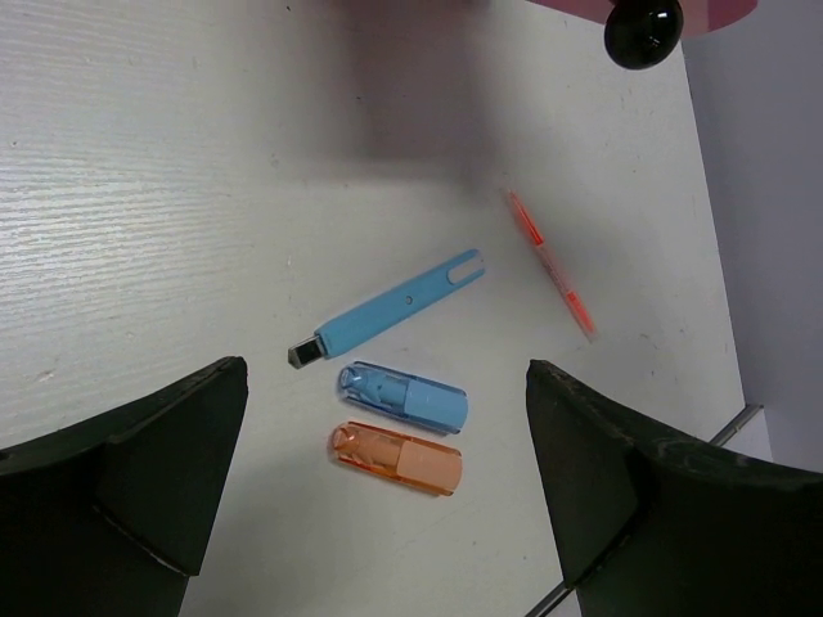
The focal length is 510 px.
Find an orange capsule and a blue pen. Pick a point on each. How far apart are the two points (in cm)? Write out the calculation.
Orange capsule: pixel (427, 465), depth ≈ 27.5 cm
Blue pen: pixel (383, 311), depth ≈ 27.4 cm
Gap across the image ≈ 8.7 cm
Depth gap = 27.5 − 27.4 = 0.1 cm
Total distance = √(gap across the image² + depth gap²) = √(8.7² + 0.1²) = 8.7 cm
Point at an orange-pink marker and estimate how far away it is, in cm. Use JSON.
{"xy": [572, 301], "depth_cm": 40.0}
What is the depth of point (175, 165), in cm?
21.7
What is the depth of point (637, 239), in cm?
48.2
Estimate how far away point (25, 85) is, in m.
0.18
